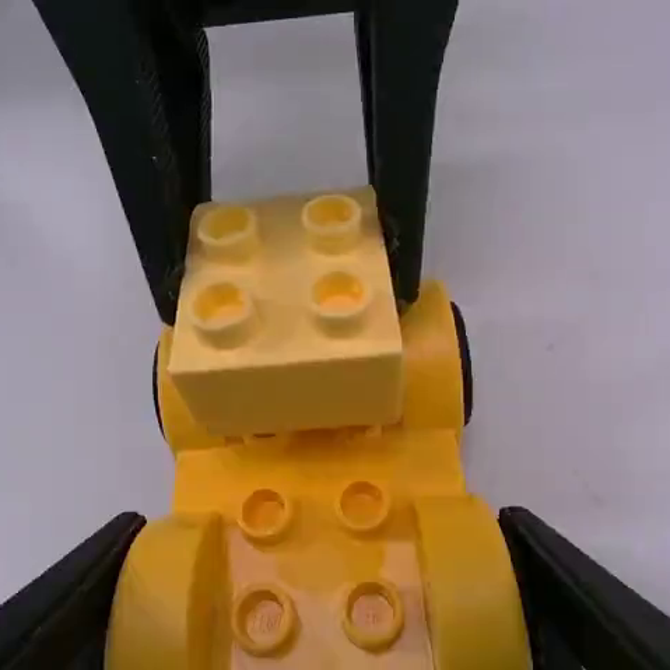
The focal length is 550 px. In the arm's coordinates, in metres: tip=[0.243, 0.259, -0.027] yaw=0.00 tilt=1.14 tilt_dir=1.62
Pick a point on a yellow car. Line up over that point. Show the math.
Yellow car: pixel (314, 469)
Where the gripper would land: (326, 543)
Gap right in the image ≈ -0.001 m
Gap up in the image ≈ 0.010 m
Image right, in the arm's axes = (cos(yaw), sin(yaw)) = (cos(0.00), sin(0.00)) = (1.000, 0.000)
Image up, in the arm's axes = (-sin(yaw), cos(yaw)) = (0.000, 1.000)
Move = gap right × image right + gap up × image up = -0.001 × (1.000, 0.000) + 0.010 × (0.000, 1.000) = (-0.001, 0.010) m
New position = tip + move = (0.243, 0.259) + (-0.001, 0.010) = (0.242, 0.269) m
Length of the move = √((-0.001)² + 0.010²) = 0.010 m
Already lined up (within 0.02 m)? 0.010 < 0.02, so yes
